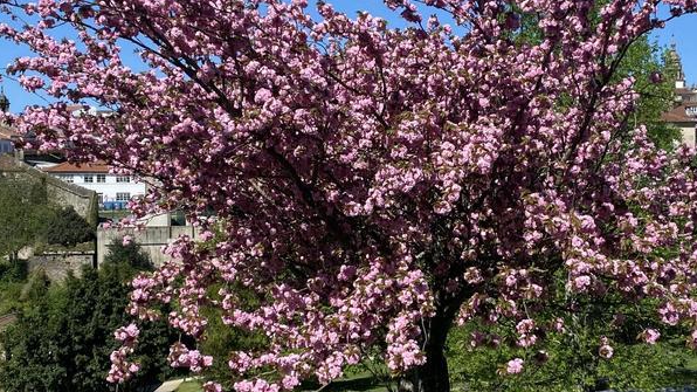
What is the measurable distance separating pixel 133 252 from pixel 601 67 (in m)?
58.5

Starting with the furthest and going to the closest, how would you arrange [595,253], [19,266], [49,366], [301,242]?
[19,266] > [49,366] > [301,242] > [595,253]

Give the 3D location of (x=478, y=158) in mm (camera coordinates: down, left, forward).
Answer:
(-374, -1310, 9346)

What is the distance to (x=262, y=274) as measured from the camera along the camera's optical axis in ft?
38.8

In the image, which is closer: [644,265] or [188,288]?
[644,265]

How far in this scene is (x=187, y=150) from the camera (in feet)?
34.0

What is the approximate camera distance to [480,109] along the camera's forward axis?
1073cm

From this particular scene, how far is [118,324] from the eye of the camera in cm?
3429

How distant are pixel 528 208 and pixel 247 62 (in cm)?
337

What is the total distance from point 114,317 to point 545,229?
91.0 ft

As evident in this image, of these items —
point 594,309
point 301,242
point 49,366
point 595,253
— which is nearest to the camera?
point 595,253

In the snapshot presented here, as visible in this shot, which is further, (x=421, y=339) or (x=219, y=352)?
(x=219, y=352)

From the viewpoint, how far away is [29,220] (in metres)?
81.1

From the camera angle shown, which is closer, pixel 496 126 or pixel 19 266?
pixel 496 126

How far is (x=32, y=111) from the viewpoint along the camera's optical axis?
35.9 feet

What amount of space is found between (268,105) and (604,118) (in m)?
4.49

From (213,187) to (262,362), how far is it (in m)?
2.09

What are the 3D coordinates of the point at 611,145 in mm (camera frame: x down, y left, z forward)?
(-677, -3534, 12463)

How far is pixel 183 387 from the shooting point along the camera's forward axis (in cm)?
4442

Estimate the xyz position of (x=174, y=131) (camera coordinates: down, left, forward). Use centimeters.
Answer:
(-67, 181, 989)

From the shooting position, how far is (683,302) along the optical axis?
30.2ft

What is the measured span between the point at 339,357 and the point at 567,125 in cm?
402

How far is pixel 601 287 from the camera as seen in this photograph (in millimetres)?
10092
